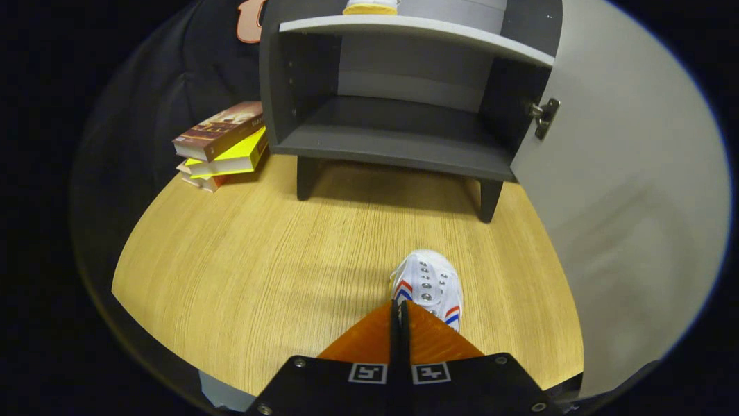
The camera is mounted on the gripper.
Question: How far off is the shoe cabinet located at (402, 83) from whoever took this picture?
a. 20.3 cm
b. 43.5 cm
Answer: b

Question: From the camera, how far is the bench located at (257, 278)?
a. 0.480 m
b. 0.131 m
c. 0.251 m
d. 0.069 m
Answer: c

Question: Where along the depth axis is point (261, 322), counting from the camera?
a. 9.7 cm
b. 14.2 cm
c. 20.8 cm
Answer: c

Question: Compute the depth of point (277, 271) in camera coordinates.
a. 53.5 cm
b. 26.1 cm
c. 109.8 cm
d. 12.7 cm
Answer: b

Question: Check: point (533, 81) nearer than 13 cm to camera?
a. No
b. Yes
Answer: a

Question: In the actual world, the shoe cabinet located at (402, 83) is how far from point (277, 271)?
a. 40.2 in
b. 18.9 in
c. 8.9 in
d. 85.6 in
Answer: b

